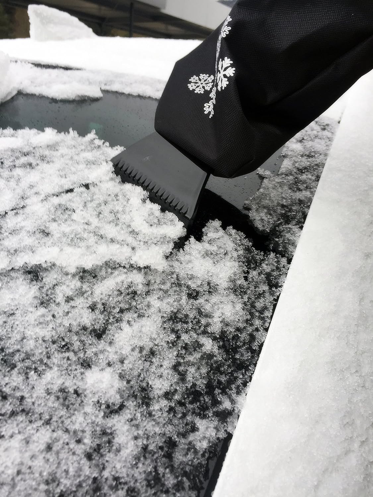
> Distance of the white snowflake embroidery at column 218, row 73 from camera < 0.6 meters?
Yep.
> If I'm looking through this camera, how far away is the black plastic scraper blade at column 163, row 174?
About 0.399 meters.
